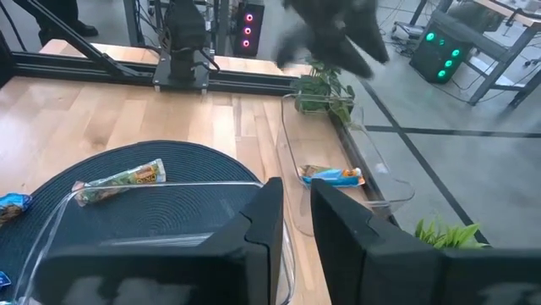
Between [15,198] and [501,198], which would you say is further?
[501,198]

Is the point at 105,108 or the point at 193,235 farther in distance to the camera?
the point at 105,108

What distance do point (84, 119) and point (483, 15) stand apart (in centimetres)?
352.1

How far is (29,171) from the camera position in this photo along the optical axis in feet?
1.410

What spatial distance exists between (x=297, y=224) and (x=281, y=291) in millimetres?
115

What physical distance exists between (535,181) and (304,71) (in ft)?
7.597

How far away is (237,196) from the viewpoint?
0.466 m

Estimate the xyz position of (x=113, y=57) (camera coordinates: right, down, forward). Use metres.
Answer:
(-0.408, -0.246, 0.709)

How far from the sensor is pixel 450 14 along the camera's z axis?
9.988ft

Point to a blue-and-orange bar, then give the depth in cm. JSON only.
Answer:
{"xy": [331, 174], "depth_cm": 50.9}

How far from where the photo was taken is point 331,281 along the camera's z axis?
8.3 cm

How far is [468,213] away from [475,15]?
7.351 feet

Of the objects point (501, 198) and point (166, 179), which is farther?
point (501, 198)

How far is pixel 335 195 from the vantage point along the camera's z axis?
0.088m

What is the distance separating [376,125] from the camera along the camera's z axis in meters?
2.219

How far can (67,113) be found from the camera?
53.7cm

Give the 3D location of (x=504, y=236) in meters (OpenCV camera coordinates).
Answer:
(1.400, 0.508, 1.619)

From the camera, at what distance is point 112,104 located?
580mm
